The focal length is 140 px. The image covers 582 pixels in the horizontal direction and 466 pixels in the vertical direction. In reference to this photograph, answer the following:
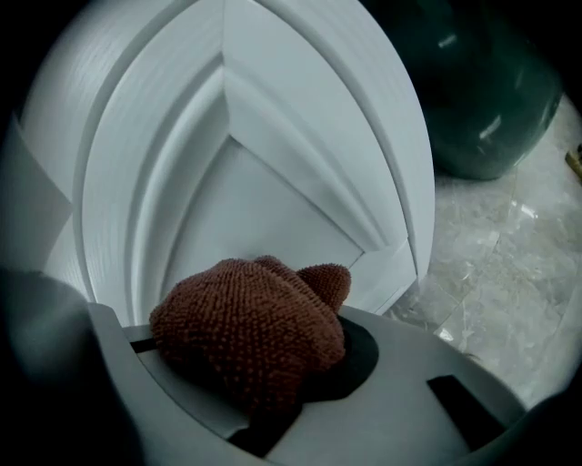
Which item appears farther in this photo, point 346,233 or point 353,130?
point 346,233

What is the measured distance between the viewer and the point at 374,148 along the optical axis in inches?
2.37

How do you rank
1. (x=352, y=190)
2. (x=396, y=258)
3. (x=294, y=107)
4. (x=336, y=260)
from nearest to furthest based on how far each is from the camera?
(x=294, y=107)
(x=352, y=190)
(x=336, y=260)
(x=396, y=258)

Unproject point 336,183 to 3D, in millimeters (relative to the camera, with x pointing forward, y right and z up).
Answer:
(64, 21, 24)

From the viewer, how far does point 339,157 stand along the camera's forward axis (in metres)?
0.057

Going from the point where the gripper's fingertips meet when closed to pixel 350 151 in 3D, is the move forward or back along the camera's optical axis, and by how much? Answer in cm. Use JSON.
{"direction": "back", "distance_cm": 5.0}

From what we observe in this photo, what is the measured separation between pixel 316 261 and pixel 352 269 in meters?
0.046

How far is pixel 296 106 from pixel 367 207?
68 millimetres

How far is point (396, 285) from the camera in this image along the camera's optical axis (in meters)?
0.216

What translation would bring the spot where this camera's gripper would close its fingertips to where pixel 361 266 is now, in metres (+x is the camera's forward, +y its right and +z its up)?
(0.017, 0.072, 0.020)

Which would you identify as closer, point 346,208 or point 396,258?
point 346,208

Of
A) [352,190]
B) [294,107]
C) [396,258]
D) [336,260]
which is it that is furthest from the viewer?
[396,258]

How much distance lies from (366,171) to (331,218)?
0.108 feet

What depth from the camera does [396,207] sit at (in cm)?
9.2

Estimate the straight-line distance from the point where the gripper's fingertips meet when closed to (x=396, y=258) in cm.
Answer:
14.6

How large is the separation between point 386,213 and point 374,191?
2.7 cm

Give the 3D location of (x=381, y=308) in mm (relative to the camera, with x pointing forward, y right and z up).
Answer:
(263, 204, -179)

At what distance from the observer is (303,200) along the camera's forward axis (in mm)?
70

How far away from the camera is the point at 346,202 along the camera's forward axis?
73 millimetres

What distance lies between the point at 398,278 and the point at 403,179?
20.3cm

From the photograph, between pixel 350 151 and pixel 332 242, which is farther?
pixel 332 242

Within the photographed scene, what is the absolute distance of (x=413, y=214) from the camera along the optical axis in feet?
0.337

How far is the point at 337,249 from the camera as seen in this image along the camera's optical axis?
0.099 m

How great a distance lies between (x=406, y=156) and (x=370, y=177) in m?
0.035

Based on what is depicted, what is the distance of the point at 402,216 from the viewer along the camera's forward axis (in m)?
0.102

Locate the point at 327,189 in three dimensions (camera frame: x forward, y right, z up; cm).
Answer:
(6.6, 1.7, 2.1)
